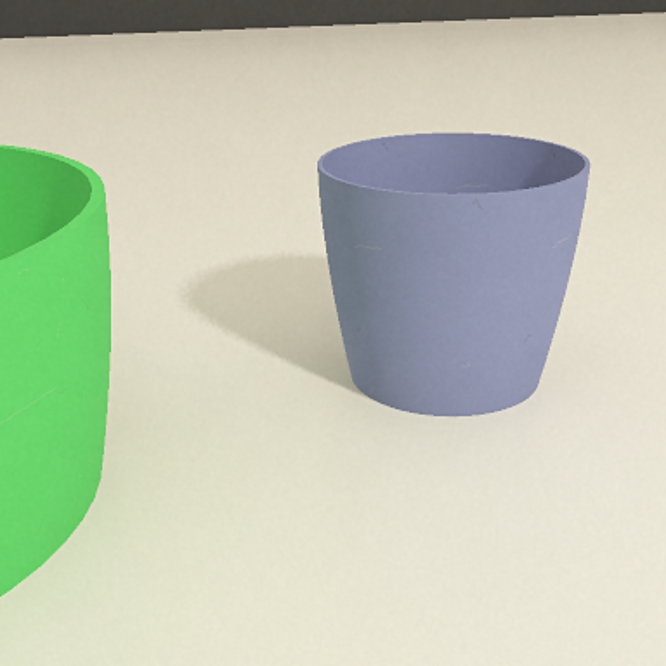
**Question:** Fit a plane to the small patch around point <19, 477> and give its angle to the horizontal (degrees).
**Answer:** 82°

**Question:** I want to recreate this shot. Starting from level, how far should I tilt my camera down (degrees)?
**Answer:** 23°

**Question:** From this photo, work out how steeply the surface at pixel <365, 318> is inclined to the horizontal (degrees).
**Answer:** 81°

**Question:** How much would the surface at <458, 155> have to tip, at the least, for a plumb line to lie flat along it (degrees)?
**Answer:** 3°

